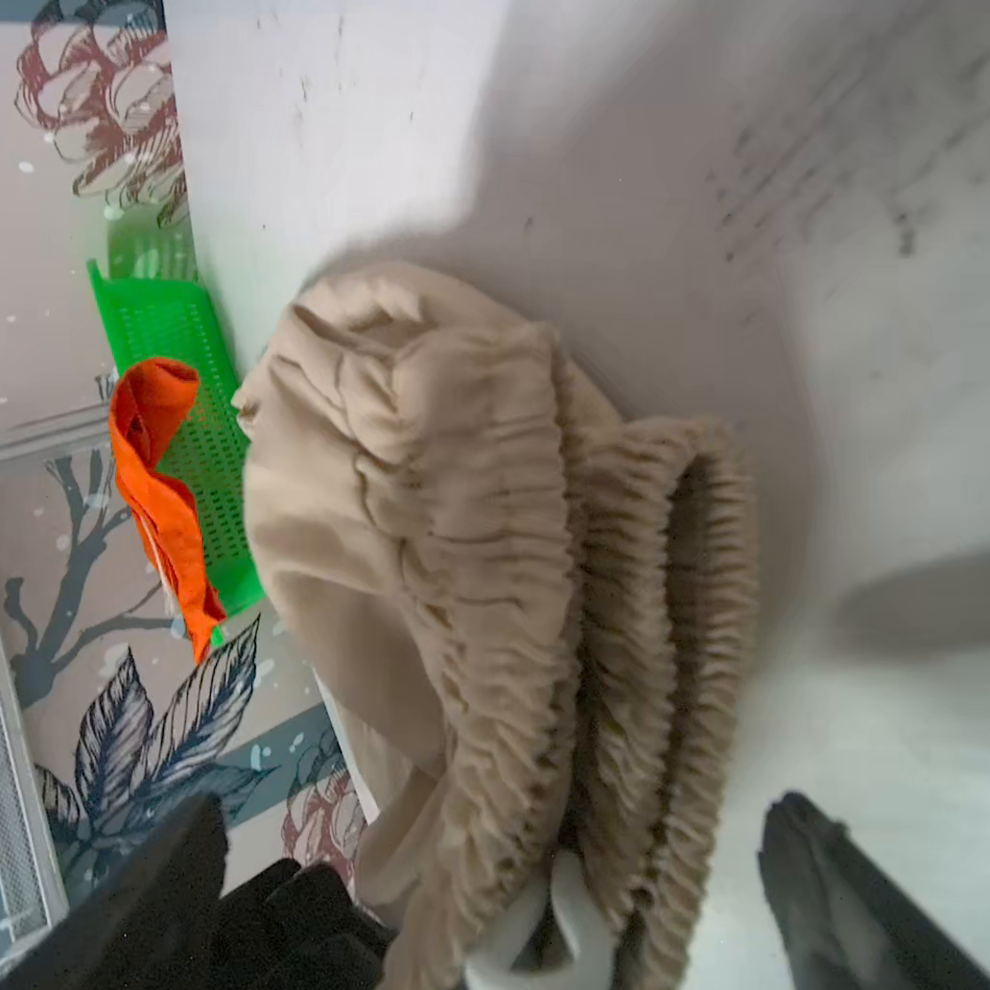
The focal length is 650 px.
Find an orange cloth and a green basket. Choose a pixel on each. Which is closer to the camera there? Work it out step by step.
Orange cloth: pixel (157, 391), depth ~ 55.7 cm
Green basket: pixel (151, 300), depth ~ 62.7 cm
Compare the depths: 55.7 < 62.7
Closer to the camera: orange cloth
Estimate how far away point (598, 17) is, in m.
0.12
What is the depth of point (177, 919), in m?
0.08
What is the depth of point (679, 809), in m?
0.10
